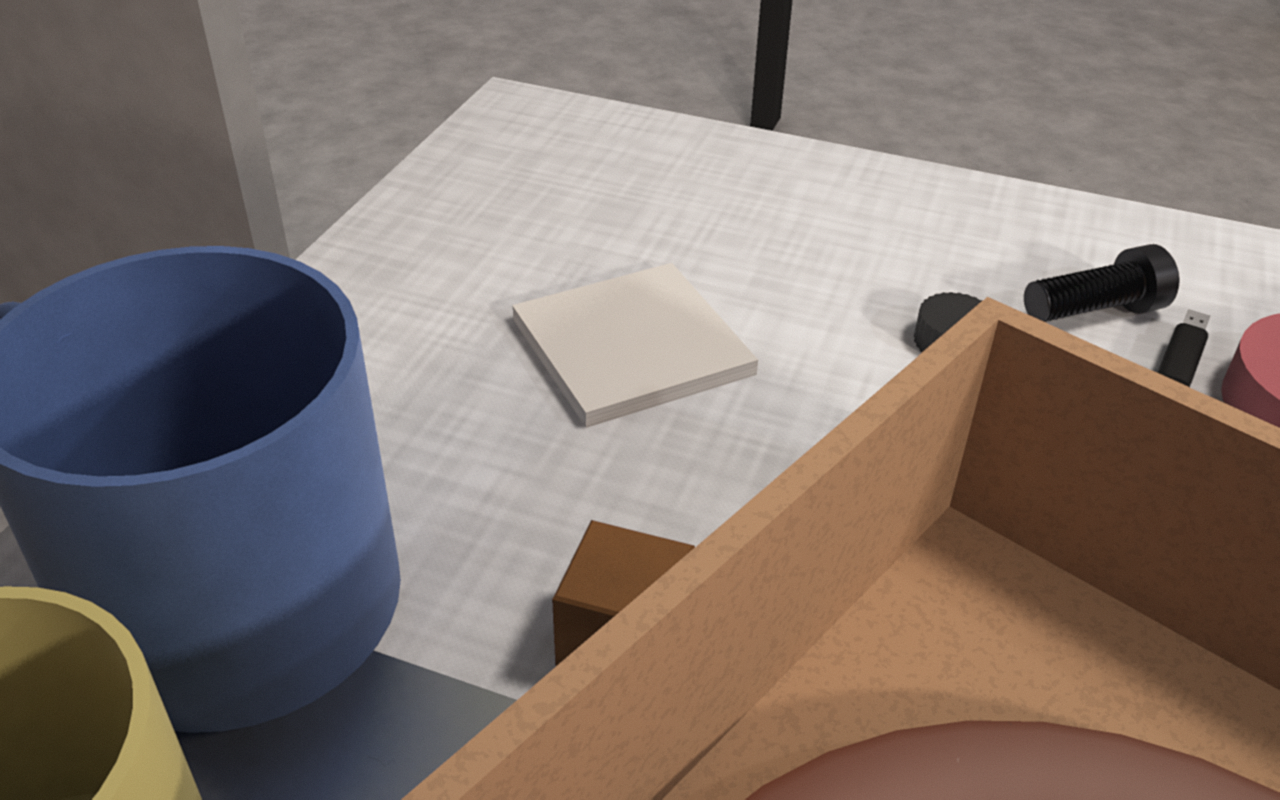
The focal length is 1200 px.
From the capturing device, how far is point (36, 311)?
11.82 inches

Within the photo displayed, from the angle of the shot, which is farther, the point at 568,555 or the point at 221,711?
the point at 568,555

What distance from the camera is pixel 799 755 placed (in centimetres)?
30.5

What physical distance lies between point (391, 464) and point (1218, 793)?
0.250 metres

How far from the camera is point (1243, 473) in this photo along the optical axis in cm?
29.8

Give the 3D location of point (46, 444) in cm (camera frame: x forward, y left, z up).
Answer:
(31.4, 15.5, -1.2)

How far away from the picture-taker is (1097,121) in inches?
85.56

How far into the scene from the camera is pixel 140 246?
144.1 cm

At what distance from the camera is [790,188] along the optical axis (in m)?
0.521

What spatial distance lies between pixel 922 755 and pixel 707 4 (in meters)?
2.436

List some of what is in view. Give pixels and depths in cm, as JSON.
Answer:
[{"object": "bolt", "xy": [1109, 286], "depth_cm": 43.9}, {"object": "tile", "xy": [632, 343], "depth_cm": 42.5}]

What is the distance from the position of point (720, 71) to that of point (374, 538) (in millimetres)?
2109

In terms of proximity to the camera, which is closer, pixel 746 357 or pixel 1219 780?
pixel 1219 780

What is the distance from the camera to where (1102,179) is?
6.618 feet

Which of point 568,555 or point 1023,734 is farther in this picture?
point 568,555

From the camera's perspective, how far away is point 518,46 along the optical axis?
2.373 meters

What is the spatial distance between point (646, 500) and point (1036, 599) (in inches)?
4.67

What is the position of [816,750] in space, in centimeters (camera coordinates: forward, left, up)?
(30.6, -4.5, -8.9)
